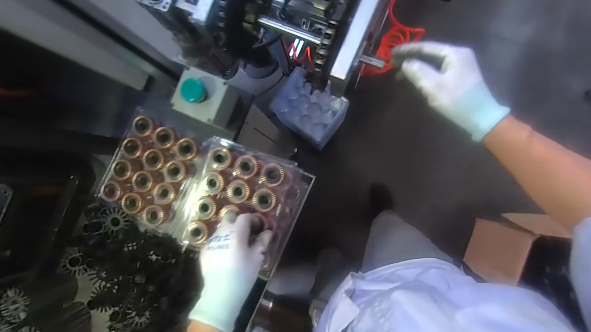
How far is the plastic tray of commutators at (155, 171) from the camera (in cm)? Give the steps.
Opposite edges: (183, 129), (136, 222)
Physical span ≈ 18.9 cm
Span in pixels = sqrt((183 - 136)^2 + (222 - 129)^2) = 104 px
Focal length ≈ 250 px
Distance = focal length * physical span / span in pixels = 250 * 18.9 / 104 = 45.4 cm
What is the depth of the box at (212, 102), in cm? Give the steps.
Opposite edges: (177, 85), (233, 109)
Physical span ≈ 10.5 cm
Span in pixels = sqrt((233 - 177)^2 + (109 - 85)^2) = 61 px
Distance = focal length * physical span / span in pixels = 250 * 10.5 / 61 = 43.0 cm
